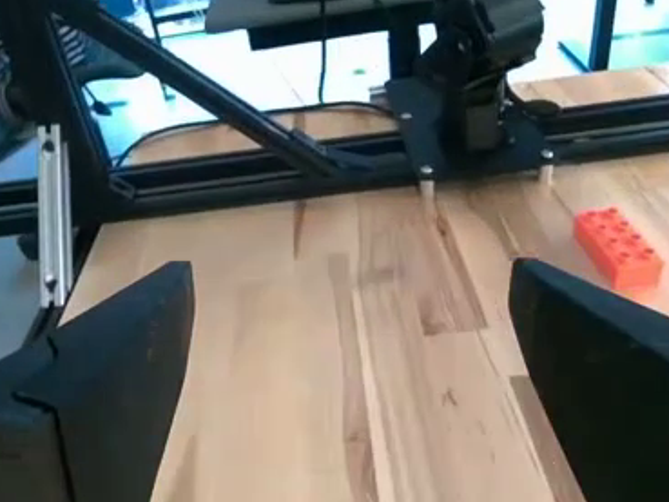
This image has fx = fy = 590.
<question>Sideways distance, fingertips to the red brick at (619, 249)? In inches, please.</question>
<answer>8.3 in right</answer>
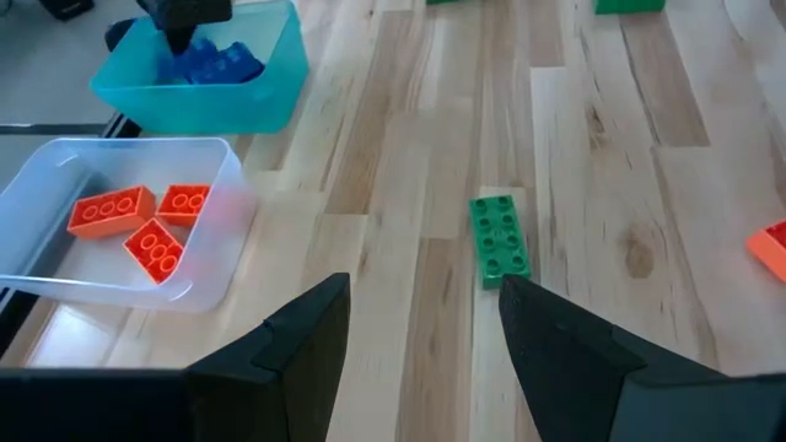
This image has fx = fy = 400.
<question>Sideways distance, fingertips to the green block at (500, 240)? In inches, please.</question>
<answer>2.4 in right</answer>
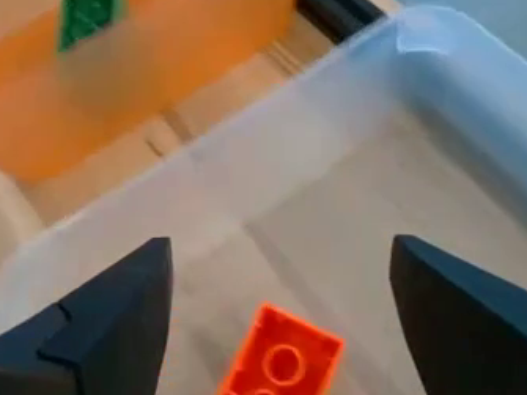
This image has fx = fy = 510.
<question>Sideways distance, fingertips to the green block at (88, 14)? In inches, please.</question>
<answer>3.6 in left</answer>
